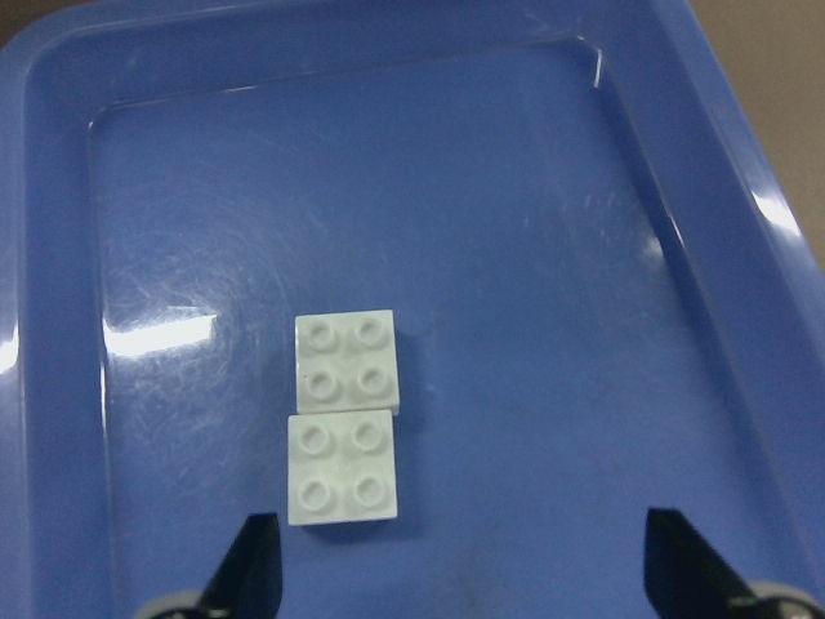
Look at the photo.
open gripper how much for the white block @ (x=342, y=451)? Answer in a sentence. To grasp the white block @ (x=342, y=451), the gripper must open about 3.1 cm.
